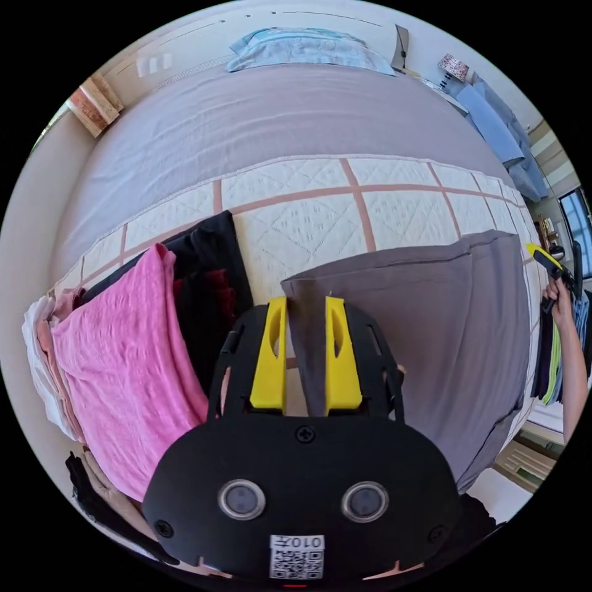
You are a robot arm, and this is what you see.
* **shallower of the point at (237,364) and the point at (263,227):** the point at (237,364)
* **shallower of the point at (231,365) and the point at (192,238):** the point at (231,365)
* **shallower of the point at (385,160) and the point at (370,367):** the point at (370,367)
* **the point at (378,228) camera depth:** 0.209 m
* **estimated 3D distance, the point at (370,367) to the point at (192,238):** 0.215 m
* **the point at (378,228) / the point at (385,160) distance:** 0.151 m
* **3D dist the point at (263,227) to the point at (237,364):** 0.179 m
